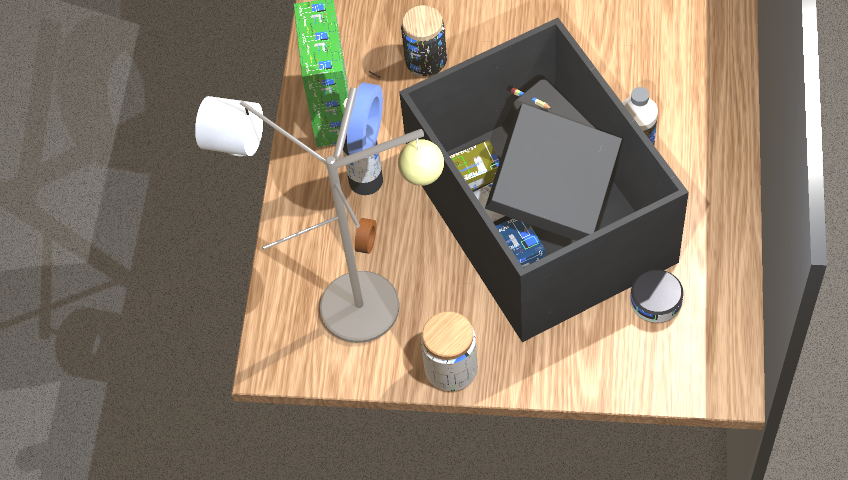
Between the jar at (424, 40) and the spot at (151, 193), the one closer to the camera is the jar at (424, 40).
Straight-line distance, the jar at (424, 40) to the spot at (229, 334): 87 cm.
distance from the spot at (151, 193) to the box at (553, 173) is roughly 130 cm
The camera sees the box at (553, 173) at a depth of 260 cm.
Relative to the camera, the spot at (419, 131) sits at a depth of 230 cm.
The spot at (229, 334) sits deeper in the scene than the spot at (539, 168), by 83 cm.
